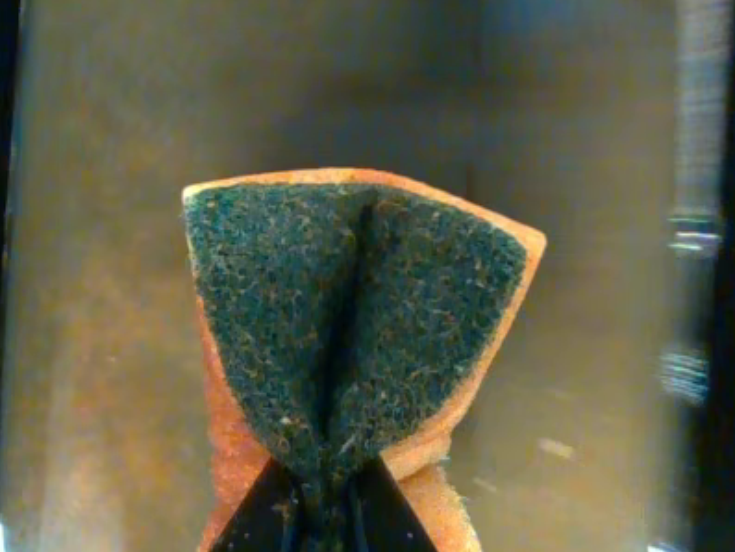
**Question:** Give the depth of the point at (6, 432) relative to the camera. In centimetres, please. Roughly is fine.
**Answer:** Approximately 15 cm

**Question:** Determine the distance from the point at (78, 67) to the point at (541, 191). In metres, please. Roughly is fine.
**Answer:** Approximately 0.12 m

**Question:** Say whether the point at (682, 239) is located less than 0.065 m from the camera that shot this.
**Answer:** No

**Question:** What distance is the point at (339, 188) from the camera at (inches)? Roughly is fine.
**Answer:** Approximately 3 in

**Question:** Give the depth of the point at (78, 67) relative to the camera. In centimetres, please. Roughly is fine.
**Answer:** Approximately 15 cm

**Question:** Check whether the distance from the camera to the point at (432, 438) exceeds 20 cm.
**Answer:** No

